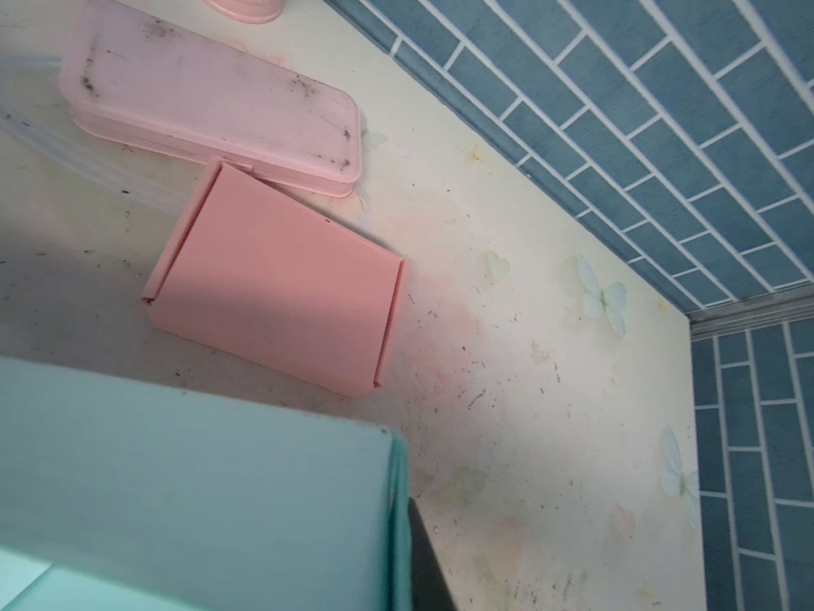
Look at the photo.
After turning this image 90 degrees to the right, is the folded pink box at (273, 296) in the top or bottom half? Top.
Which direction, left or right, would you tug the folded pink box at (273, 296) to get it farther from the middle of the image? Left.
